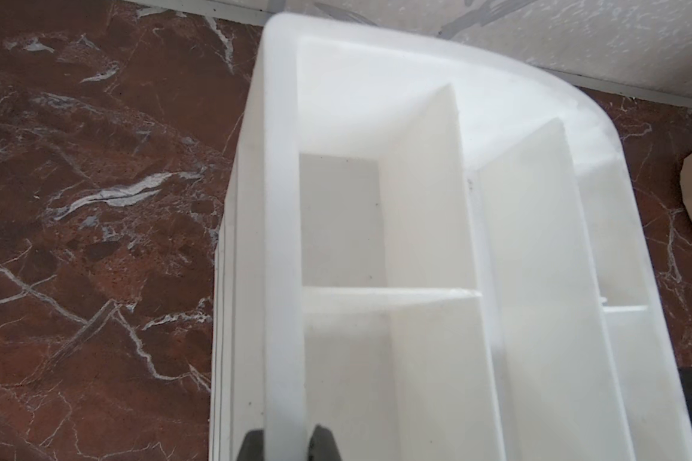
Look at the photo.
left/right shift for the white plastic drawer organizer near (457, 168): 0.06 meters to the right.
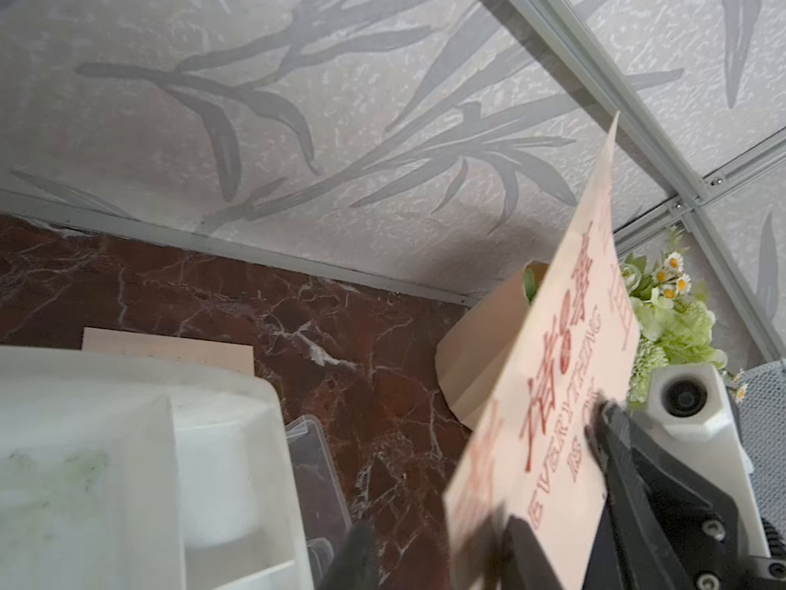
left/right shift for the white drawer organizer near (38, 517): 0.13 meters to the left.
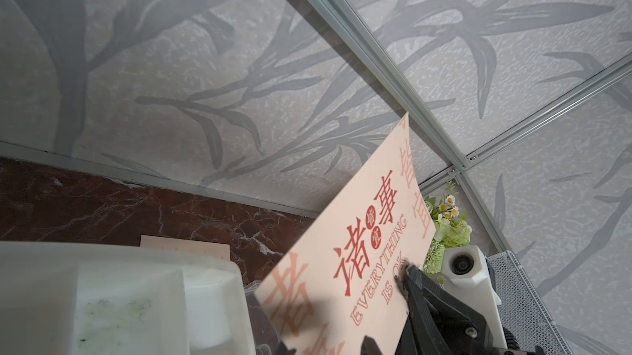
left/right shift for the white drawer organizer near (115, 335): 0.14 meters to the left.
